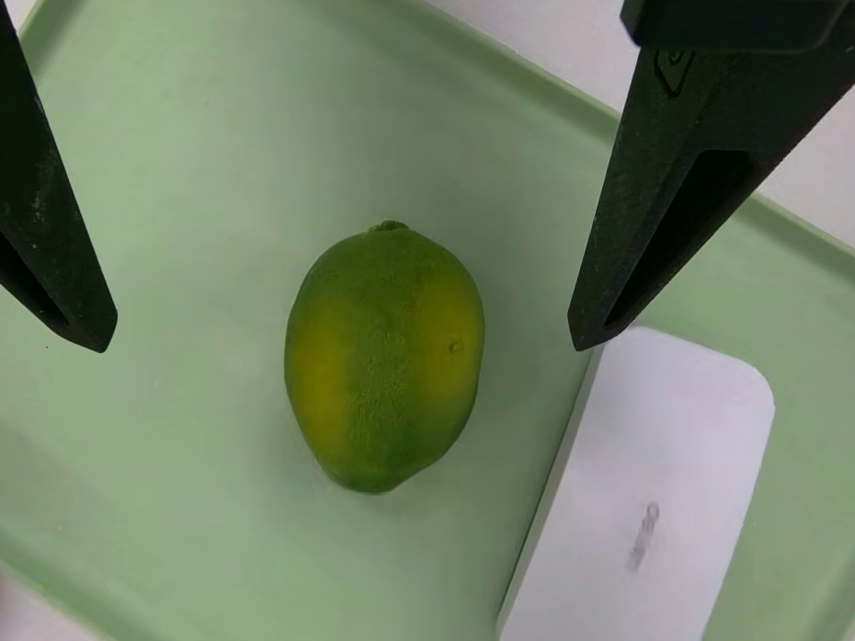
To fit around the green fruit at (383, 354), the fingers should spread 6 centimetres.
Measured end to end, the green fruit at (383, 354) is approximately 8 centimetres.
